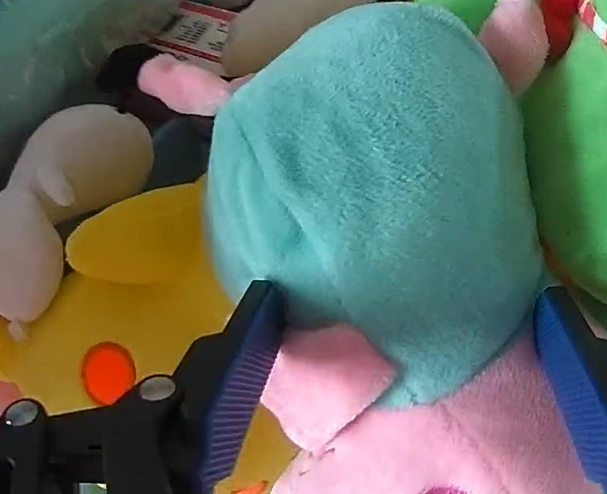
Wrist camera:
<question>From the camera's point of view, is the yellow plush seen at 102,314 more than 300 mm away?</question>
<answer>no</answer>
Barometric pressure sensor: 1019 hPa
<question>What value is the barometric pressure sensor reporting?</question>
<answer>The barometric pressure sensor reads 1019 hPa.</answer>
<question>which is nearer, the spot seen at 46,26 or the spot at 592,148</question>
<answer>Looks like the spot at 592,148.</answer>
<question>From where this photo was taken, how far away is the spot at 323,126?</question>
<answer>Estimated at 110 mm.</answer>
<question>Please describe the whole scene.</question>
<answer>A black gripper with blue ridged pads is closed around a teal and pink plush toy. Other soft toys lie around it, including a yellow one with an orange-red spot, a bright green one and some pale ones.</answer>
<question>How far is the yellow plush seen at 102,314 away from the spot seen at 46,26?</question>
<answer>Roughly 153 mm.</answer>
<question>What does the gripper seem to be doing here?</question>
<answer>Picking up a soft toy</answer>
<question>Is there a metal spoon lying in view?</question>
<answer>No, there is no metal spoon in view.</answer>
